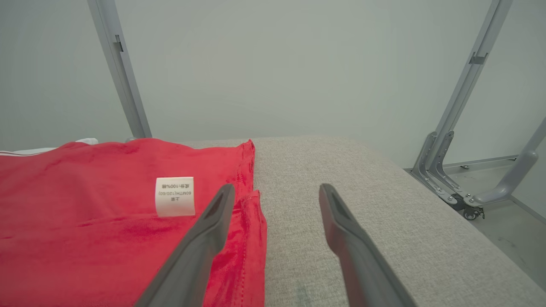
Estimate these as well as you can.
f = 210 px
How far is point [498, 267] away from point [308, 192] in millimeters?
Just about 178 millimetres.
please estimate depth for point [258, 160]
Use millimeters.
292 millimetres, roughly.
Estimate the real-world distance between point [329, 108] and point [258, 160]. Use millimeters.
It's about 452 millimetres.
